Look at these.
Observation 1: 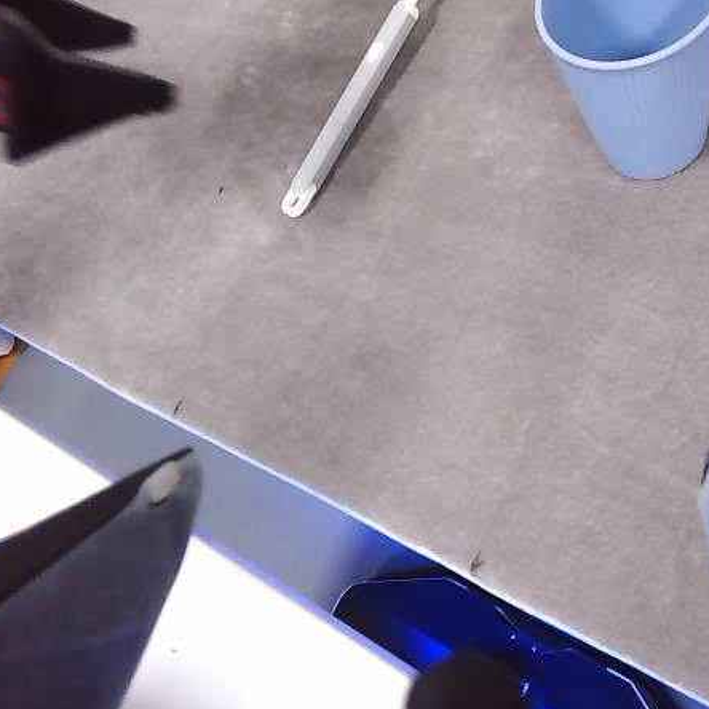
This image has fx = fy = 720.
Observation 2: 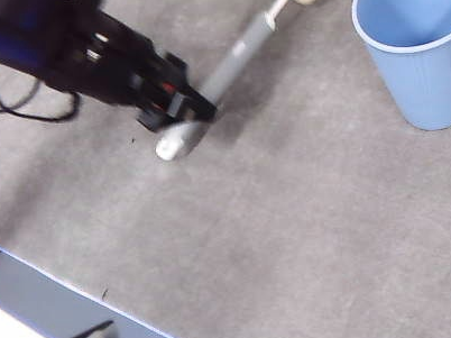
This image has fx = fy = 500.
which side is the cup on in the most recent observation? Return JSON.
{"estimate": "right"}

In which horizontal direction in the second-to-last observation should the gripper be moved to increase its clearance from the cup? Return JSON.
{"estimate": "left"}

